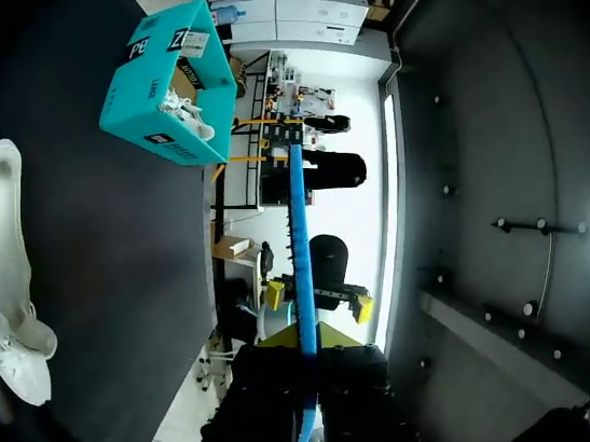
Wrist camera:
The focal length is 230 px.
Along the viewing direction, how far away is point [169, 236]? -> Roughly 59.1 cm.
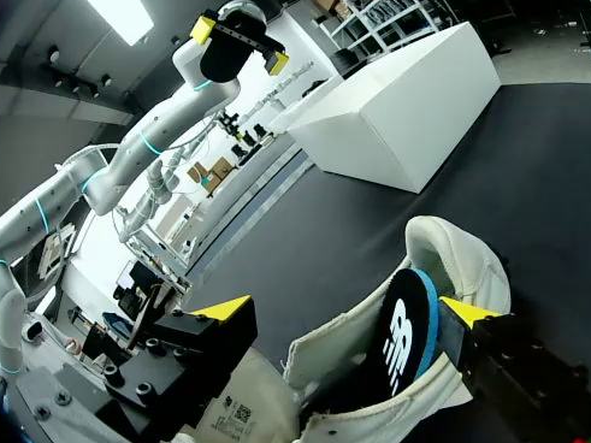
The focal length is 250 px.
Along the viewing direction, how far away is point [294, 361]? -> Roughly 13.2 cm.
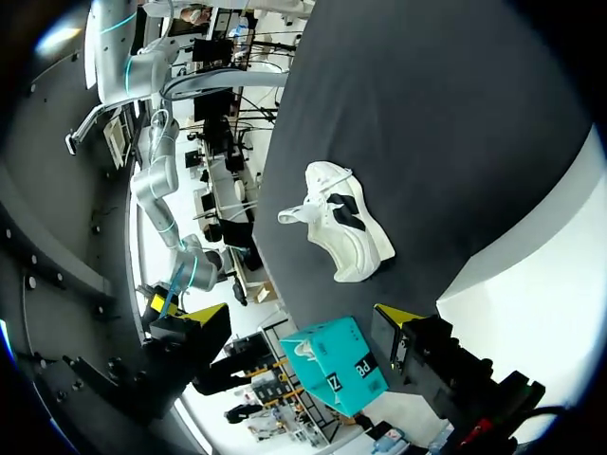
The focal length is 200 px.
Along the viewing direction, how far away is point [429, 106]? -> Roughly 21.5 cm.
